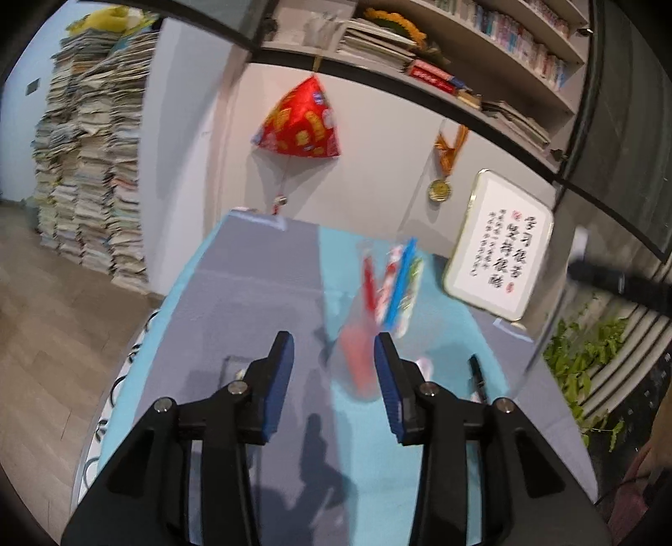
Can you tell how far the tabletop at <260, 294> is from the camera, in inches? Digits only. 11.5
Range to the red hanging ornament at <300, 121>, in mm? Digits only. 412
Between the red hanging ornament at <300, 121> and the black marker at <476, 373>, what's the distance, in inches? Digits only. 19.4
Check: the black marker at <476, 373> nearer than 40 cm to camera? Yes
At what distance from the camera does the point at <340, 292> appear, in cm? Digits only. 34.0
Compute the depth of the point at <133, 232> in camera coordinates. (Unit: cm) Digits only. 69.7
